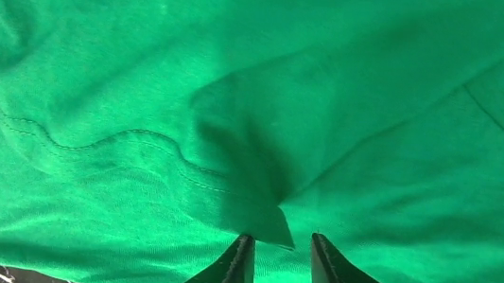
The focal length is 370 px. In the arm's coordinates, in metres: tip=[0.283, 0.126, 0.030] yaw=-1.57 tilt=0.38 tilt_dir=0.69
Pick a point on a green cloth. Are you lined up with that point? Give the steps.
Green cloth: pixel (390, 108)
Where the gripper would land: (283, 236)
Error right in the image ~ 0.035 m
Error up in the image ~ 0.053 m
Image right, in the arm's axes = (cos(yaw), sin(yaw)) = (cos(-1.57), sin(-1.57)) = (0.001, -1.000)
Image up, in the arm's axes = (-sin(yaw), cos(yaw)) = (1.000, 0.001)
Move = error right * image right + error up * image up = 0.035 * (0.001, -1.000) + 0.053 * (1.000, 0.001) = (0.053, -0.035) m
Target = tip + move = (0.283, 0.126) + (0.053, -0.035) = (0.336, 0.091) m
Length of the move = sqrt(0.053**2 + (-0.035)**2) = 0.064 m
Lined up (within 0.02 m)? 0.064 >= 0.02, so no
